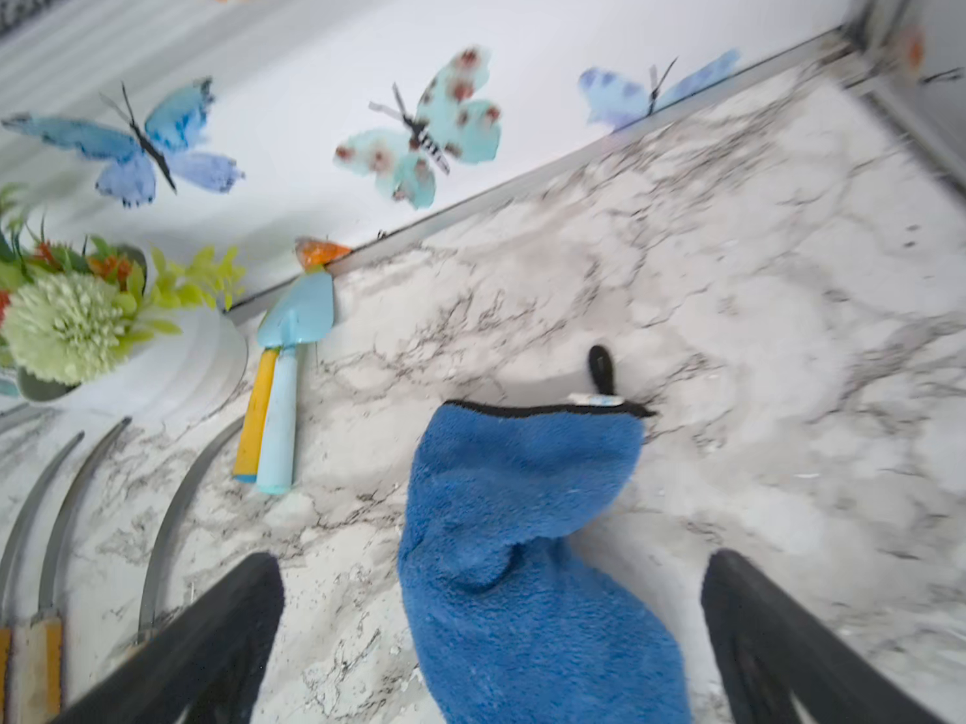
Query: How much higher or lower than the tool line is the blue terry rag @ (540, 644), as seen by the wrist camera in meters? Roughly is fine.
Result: The up/down move of the end effector in its own frame that lines it up with the blue terry rag @ (540, 644) is 0.13m down.
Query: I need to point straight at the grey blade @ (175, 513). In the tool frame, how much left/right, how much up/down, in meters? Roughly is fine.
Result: To center the grey blade @ (175, 513) on the tool axis, the gripper moves 0.26m left and 0.21m down.
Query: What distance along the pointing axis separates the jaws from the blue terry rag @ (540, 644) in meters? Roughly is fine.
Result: The approach depth from the fingertips to the blue terry rag @ (540, 644) is about 0.06m.
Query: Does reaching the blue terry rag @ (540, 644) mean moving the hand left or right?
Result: The lateral correction needed for the blue terry rag @ (540, 644) is to the right.
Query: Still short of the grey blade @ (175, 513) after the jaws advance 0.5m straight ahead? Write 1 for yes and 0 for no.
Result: 0
